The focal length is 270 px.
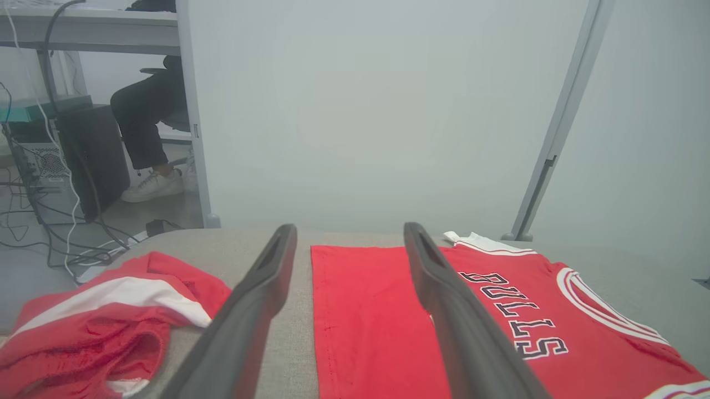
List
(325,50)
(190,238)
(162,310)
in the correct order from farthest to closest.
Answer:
1. (325,50)
2. (190,238)
3. (162,310)

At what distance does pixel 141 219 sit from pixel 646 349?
5.756 ft

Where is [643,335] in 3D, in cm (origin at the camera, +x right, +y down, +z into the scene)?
(37.2, 15.7, 32.8)

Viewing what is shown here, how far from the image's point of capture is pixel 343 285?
381 millimetres

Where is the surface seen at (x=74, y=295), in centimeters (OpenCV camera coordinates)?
(-28.1, 8.3, 26.1)

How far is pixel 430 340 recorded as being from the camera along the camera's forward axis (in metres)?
0.300

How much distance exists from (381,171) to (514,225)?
495 mm

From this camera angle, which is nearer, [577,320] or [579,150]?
[577,320]

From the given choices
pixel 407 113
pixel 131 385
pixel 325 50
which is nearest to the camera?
pixel 131 385

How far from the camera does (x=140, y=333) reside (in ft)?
0.811

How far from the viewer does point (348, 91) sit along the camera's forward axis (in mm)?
712

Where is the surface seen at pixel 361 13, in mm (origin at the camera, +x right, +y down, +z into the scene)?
(19, -480, 639)

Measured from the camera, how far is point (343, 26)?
64.9cm

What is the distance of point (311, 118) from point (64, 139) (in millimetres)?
1073

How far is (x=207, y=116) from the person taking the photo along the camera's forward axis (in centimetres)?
72.4

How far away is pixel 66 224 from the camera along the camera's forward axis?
1.130m

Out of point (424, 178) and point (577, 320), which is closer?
point (577, 320)

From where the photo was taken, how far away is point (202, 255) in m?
0.434

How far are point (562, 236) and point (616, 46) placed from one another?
58.1cm

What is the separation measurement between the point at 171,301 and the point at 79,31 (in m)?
0.851

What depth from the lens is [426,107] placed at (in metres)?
0.736

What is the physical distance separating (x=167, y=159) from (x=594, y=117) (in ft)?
6.161

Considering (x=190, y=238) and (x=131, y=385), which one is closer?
(x=131, y=385)
